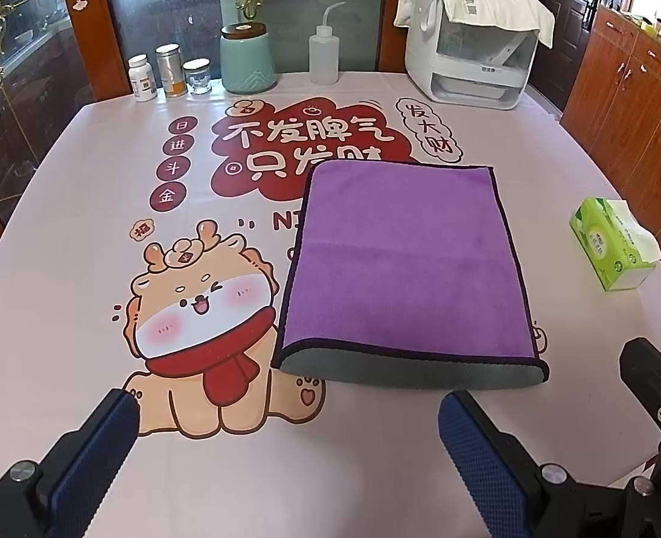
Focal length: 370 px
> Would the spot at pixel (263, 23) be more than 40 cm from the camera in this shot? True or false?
true
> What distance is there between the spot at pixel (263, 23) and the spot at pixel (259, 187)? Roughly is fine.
approximately 41 cm
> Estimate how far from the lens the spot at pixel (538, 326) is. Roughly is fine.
approximately 40 cm
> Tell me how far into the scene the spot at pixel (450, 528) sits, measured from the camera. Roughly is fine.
approximately 27 cm
